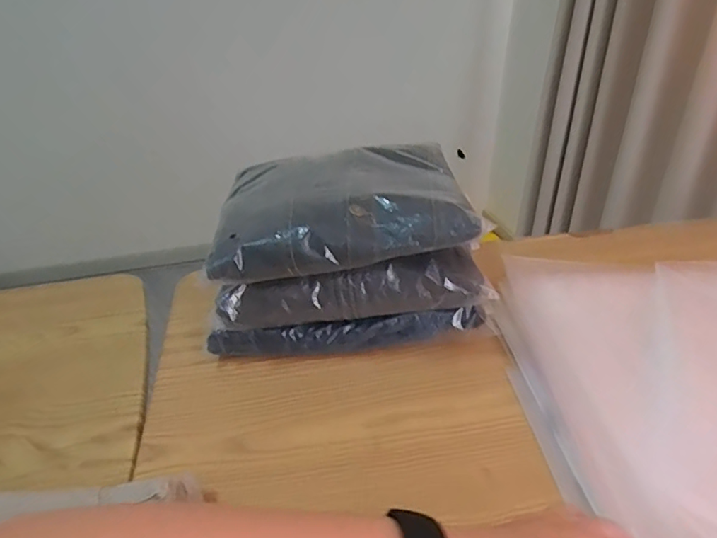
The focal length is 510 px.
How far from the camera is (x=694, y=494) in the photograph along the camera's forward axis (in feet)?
1.368

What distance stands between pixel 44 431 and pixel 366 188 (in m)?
0.401

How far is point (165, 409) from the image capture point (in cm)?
52.8

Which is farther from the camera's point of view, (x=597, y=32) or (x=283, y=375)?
(x=597, y=32)

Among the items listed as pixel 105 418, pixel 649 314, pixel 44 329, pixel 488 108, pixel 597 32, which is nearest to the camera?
pixel 105 418

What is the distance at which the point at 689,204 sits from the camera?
1.135m

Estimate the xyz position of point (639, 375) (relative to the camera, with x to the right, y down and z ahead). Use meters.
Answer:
(0.282, 0.107, 0.516)

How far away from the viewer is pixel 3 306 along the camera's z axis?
691mm

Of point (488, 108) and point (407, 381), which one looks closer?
point (407, 381)

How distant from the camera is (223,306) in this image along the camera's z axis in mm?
528

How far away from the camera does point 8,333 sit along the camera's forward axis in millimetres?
641

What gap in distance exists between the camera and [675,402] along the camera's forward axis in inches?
19.05

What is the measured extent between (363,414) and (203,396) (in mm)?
170

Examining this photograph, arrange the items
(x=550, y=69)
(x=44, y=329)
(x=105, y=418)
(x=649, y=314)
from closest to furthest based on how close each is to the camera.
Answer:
(x=105, y=418) < (x=649, y=314) < (x=44, y=329) < (x=550, y=69)

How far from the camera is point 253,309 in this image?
0.541m

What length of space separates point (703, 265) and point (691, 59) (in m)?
0.649

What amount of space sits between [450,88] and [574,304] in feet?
5.365

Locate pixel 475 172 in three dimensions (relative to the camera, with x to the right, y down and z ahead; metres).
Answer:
(0.520, -0.429, 2.282)

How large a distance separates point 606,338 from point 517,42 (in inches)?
71.87

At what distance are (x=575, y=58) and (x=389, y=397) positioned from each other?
1.236 meters

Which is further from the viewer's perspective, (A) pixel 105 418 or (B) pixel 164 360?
(B) pixel 164 360

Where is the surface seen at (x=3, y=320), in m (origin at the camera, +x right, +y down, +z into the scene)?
(-0.461, 0.067, 0.667)

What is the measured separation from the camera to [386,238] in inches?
18.99
